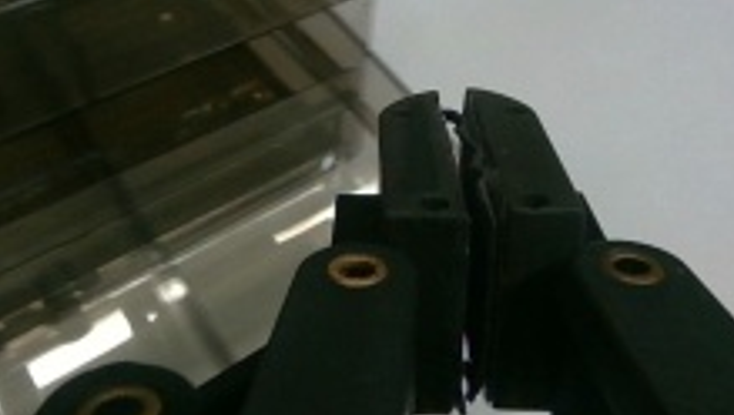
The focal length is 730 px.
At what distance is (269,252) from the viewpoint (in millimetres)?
232

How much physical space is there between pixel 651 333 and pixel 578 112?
0.227m

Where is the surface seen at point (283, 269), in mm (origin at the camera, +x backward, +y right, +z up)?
(-229, -26, -19)

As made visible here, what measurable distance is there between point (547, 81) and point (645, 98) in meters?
0.039

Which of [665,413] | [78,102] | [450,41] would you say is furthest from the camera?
[450,41]

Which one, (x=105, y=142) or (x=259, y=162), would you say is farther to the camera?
(x=259, y=162)

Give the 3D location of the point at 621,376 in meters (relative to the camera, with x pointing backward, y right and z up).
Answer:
(-0.063, 0.022, -0.014)

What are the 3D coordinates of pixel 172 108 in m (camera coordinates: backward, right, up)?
(-0.190, -0.051, 0.026)

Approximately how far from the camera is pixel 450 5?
31.1cm

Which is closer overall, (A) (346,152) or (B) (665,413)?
(B) (665,413)

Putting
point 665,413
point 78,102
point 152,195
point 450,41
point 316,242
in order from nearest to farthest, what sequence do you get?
point 665,413
point 78,102
point 152,195
point 316,242
point 450,41

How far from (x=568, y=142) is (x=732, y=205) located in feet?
0.201

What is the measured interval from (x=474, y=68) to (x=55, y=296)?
0.173 metres

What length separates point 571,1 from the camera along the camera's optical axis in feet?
1.044

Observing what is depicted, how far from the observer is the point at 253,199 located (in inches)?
9.33

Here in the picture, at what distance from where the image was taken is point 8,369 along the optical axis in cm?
20.5

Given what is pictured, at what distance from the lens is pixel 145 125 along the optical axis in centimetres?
18.8

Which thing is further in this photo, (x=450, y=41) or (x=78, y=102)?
(x=450, y=41)

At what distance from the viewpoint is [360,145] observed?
24.8cm

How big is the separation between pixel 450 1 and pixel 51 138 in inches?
7.50

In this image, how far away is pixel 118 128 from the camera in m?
0.185

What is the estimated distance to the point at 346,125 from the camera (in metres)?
0.231
